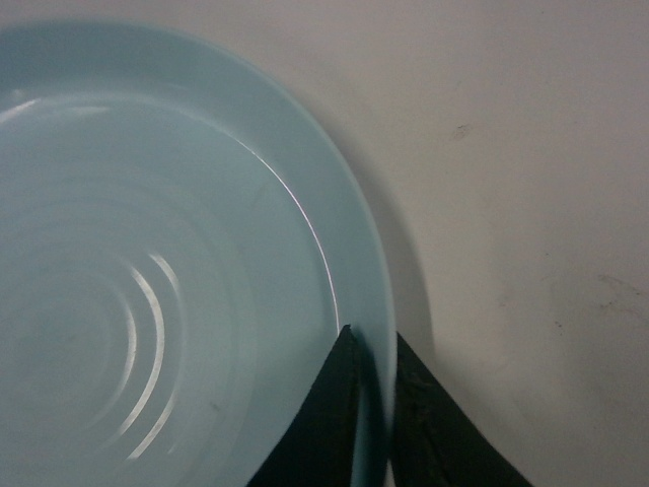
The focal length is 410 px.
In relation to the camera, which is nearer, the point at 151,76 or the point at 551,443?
the point at 551,443

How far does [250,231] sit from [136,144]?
0.04 meters

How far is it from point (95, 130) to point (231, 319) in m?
0.07

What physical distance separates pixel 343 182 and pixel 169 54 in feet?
0.22

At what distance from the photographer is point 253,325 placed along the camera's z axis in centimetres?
10.6

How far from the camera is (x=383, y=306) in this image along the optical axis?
9.2 cm

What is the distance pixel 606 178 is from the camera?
10.9 cm

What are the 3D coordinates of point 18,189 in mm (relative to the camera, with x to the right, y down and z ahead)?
(-87, -18, 113)

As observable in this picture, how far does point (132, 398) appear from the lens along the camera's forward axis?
100 mm

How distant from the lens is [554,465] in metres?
0.10

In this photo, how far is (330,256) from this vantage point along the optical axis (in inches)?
4.21

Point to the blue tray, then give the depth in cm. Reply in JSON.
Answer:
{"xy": [152, 275], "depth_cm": 10.8}

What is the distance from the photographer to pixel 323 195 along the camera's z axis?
0.353 ft

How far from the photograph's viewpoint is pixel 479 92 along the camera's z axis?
11.7 centimetres

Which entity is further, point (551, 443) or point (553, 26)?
point (553, 26)

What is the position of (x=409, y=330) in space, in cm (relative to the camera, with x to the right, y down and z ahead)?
(2.0, 2.0, 10.2)

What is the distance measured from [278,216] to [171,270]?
0.03 m

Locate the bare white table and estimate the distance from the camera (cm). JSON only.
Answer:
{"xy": [528, 203], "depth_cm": 10.9}
